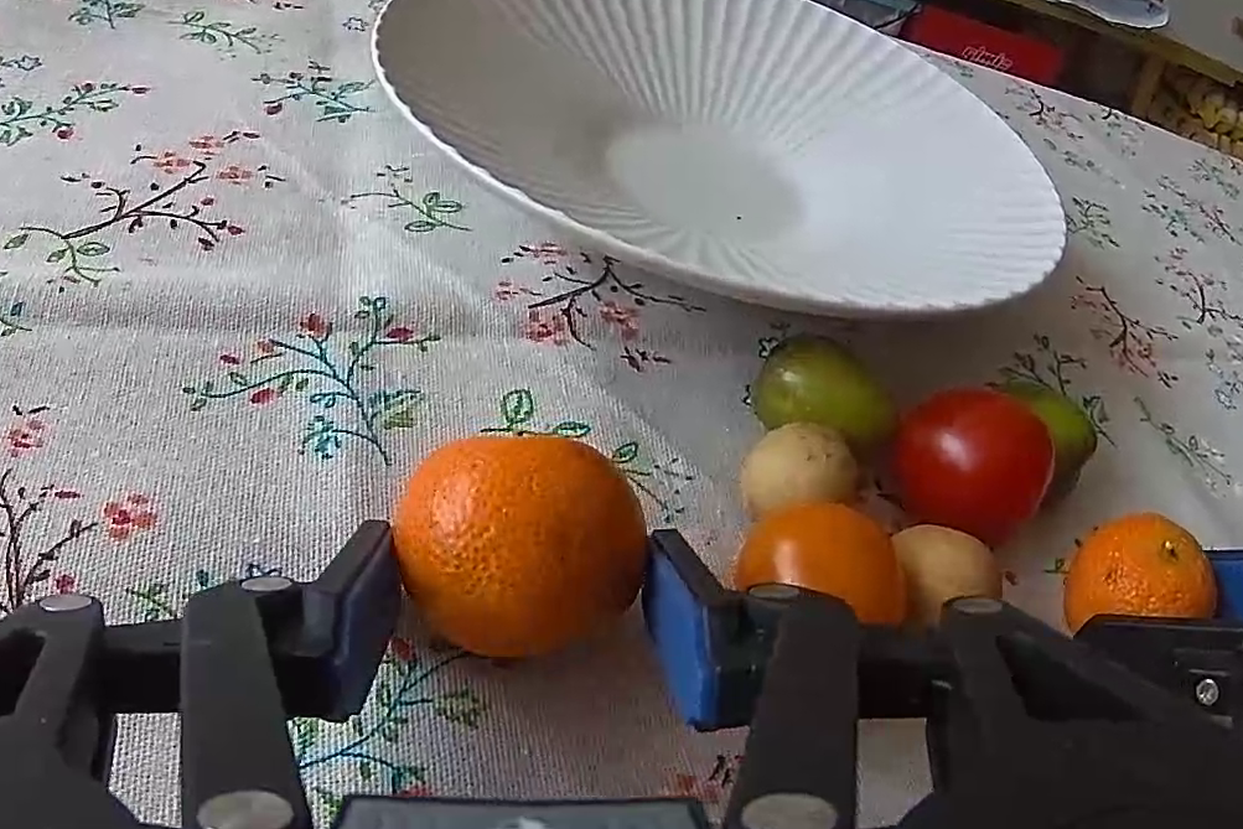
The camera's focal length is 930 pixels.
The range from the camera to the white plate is 0.309 m.
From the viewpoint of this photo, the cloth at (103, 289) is 0.201 m away.
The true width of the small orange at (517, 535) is 0.038 m.
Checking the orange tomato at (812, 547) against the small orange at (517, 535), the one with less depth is the small orange.
